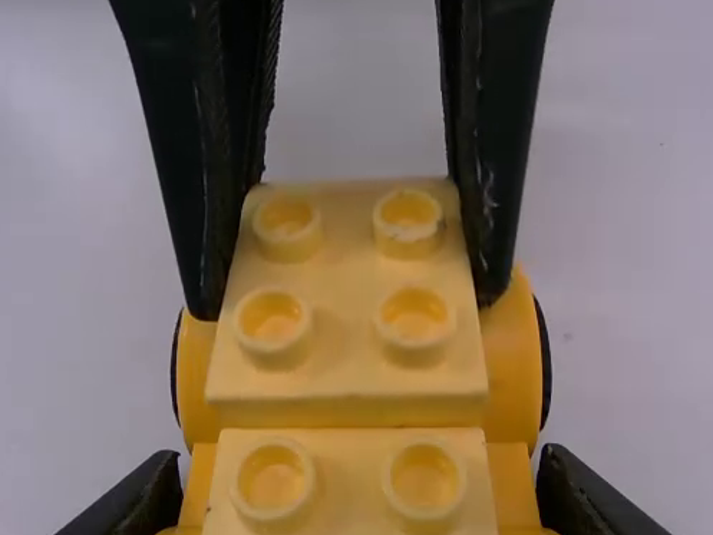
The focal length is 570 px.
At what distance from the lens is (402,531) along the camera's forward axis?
0.196 feet

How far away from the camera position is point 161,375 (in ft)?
0.39

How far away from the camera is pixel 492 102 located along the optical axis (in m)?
0.07

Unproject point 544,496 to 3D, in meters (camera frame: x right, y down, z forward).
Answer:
(0.025, 0.030, 0.073)

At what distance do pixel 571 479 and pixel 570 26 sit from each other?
182mm

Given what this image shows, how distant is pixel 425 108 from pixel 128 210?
3.66 inches

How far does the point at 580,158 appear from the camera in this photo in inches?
6.26

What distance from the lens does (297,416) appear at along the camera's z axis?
0.219 feet

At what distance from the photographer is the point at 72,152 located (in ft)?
0.55

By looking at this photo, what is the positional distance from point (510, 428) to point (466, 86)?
4.7cm

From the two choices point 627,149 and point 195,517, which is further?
point 627,149

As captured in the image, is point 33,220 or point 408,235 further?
point 33,220

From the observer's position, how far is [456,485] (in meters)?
0.06

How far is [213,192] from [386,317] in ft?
0.09

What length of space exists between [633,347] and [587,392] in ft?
0.05

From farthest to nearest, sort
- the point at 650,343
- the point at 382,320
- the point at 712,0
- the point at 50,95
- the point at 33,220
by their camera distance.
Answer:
1. the point at 712,0
2. the point at 50,95
3. the point at 33,220
4. the point at 650,343
5. the point at 382,320

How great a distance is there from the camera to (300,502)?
2.34 inches

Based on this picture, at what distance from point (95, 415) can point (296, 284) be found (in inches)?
2.53

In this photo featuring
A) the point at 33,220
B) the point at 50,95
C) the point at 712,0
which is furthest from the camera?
the point at 712,0

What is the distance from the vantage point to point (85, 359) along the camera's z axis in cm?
12.1

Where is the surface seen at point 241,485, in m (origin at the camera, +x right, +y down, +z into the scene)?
(-0.013, 0.025, 0.063)

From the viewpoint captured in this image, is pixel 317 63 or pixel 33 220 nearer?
pixel 33 220

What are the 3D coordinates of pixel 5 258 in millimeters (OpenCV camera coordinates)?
(-88, -2, 141)
